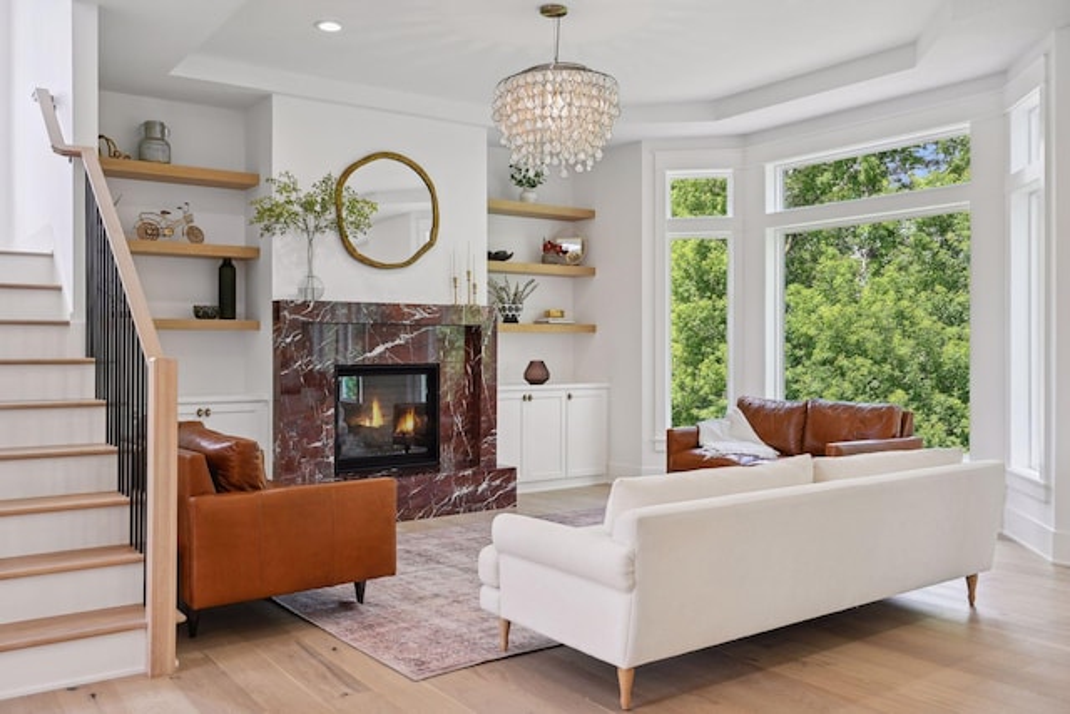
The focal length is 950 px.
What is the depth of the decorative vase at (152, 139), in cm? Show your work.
Endpoints: (154, 120), (155, 162)
Actual size: about 29.6 cm
Size in the image = sqrt((155 - 154)^2 + (162 - 120)^2) = 42 px
Distance = focal length * actual size / size in the image = 950 * 29.6 / 42 = 669.5 cm
